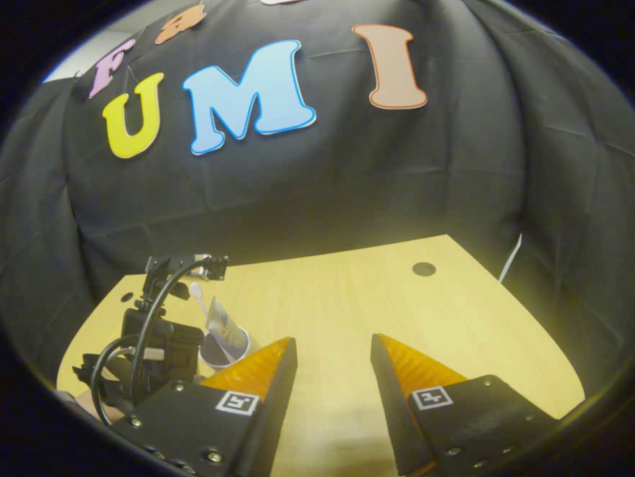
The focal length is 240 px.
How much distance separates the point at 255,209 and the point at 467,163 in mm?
565

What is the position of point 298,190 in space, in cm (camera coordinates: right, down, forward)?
(-4.6, -12.9, 53.2)

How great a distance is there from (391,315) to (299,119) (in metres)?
0.48

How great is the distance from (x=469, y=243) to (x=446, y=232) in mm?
98

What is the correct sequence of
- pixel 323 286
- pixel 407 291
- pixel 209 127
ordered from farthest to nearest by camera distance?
pixel 209 127
pixel 323 286
pixel 407 291

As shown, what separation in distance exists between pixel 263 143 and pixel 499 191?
654 mm

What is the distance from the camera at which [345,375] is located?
0.765ft

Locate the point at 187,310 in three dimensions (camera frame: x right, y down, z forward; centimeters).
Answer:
(-27.0, 16.6, 39.7)

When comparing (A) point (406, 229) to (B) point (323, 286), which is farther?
(A) point (406, 229)

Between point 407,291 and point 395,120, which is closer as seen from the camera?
point 407,291

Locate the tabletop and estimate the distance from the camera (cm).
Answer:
(371, 298), 36.3 cm

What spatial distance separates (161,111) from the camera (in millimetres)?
438

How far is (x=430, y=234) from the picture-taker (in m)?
0.57

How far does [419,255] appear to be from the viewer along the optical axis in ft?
1.54

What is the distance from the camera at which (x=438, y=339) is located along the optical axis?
10.09 inches

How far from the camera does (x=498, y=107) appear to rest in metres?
0.38

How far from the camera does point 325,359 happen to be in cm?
26.0

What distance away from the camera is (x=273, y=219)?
56.7 centimetres

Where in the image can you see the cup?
(220, 352)
